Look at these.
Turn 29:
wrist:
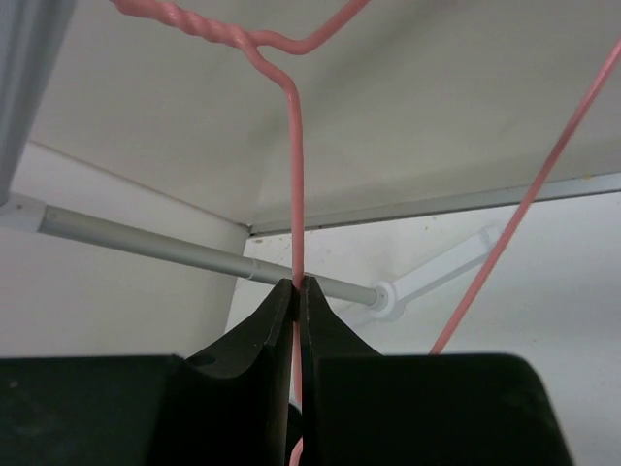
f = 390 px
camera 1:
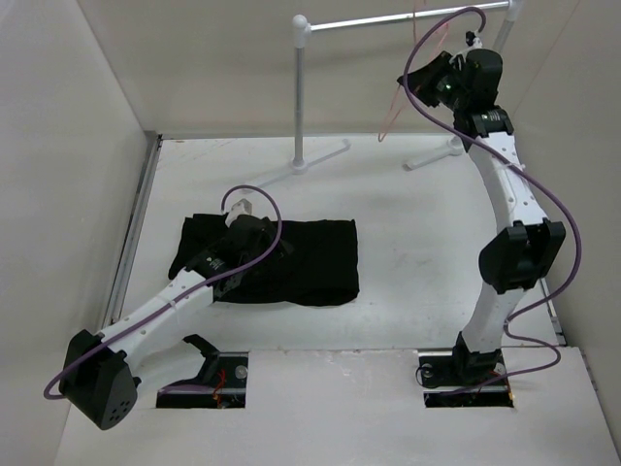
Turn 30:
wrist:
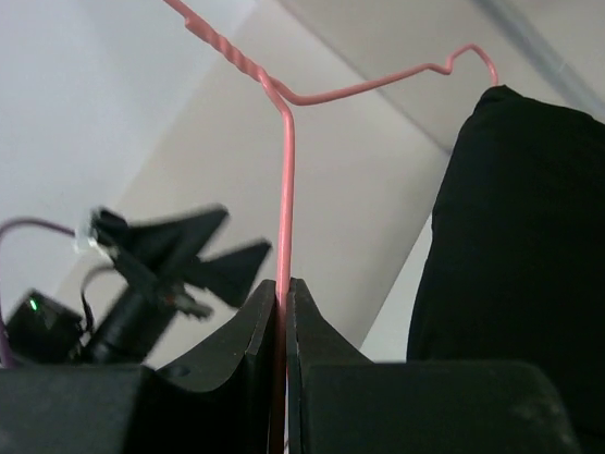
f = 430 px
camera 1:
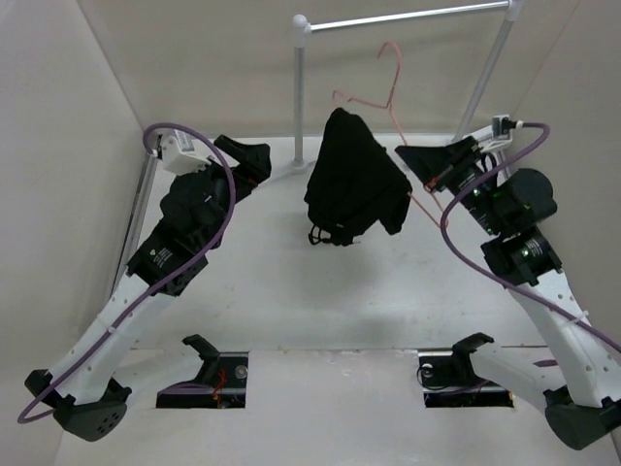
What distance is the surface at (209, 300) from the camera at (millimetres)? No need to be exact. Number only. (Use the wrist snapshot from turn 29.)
942
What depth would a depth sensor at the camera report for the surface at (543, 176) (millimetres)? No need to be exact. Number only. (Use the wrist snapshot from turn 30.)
225
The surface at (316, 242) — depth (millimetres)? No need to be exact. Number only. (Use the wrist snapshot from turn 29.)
740
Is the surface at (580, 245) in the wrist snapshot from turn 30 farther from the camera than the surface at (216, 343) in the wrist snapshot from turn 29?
Yes
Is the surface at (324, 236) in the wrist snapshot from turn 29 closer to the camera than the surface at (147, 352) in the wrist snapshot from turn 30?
No
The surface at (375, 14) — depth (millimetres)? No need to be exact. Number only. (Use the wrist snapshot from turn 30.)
712
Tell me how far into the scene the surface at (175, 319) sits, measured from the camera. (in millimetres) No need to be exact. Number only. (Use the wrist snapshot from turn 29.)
883
